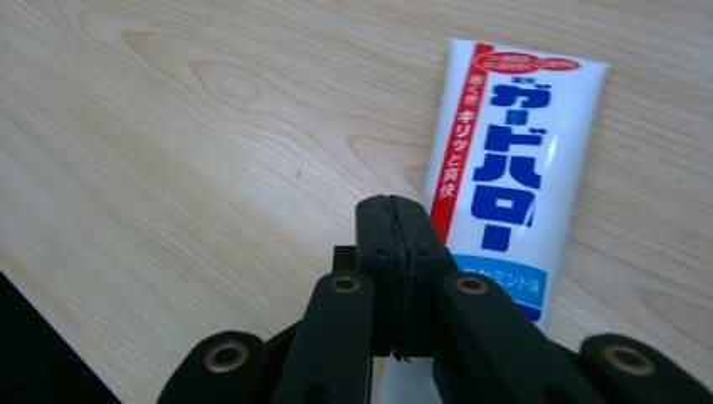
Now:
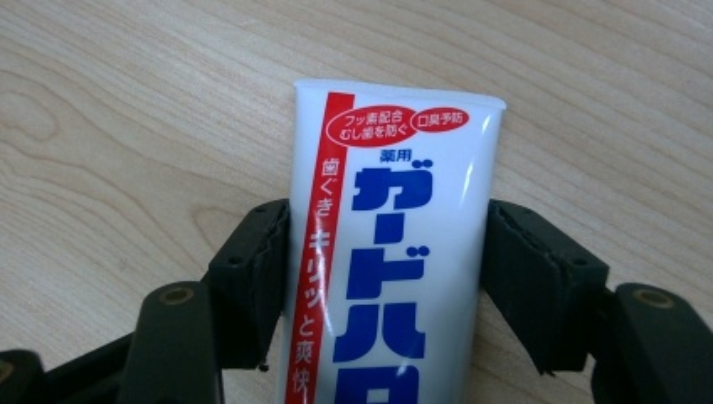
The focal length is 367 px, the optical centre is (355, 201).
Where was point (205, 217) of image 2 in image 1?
[358, 142]
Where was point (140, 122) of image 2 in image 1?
[313, 86]
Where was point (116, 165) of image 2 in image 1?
[296, 113]
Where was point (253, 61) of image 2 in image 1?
[391, 45]
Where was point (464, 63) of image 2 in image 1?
[547, 35]
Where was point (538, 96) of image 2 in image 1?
[609, 52]
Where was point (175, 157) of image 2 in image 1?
[337, 106]
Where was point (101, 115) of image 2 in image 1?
[287, 84]
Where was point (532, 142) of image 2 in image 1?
[607, 82]
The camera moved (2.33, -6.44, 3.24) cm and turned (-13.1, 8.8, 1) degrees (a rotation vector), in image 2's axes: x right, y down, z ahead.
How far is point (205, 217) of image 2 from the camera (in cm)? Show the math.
Same point in image 1: (358, 142)
Lens distortion: small
With the camera's turn undone = (358, 142) rotated by (13.1, -8.8, -1) degrees = (297, 50)
Shift in y = 50 − 217 = -167 px
Pixels from centre = 50 − 201 = -151 px
Depth = (focal length × move down − pixels from centre × move ahead) ÷ shift = (367 × (-6.44) − (-151) × 3.24) ÷ (-167) = (-2363.48 − (-489.24)) ÷ (-167) = -1874.24 ÷ (-167) = 11.2 cm
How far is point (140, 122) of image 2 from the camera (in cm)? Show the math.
Same point in image 1: (313, 86)
Lens distortion: small
With the camera's turn undone = (313, 86) rotated by (13.1, -8.8, -1) degrees = (243, -20)
Shift in y = -20 − 122 = -142 px
Pixels from centre = -20 − 201 = -221 px
Depth = (focal length × move down − pixels from centre × move ahead) ÷ shift = (367 × (-6.44) − (-221) × 3.24) ÷ (-142) = (-2363.48 − (-716.04)) ÷ (-142) = -1647.44 ÷ (-142) = 11.6 cm
